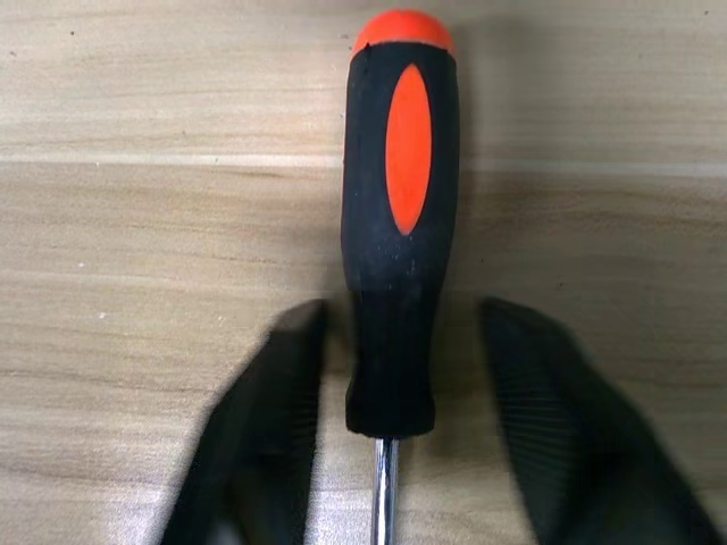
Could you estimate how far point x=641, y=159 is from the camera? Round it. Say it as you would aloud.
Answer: Four inches.
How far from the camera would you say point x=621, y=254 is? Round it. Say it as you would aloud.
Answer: Four inches.
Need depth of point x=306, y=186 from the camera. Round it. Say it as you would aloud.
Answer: Four inches.
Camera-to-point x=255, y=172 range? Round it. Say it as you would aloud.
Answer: Four inches.
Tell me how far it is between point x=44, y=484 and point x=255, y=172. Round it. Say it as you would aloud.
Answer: Four inches.
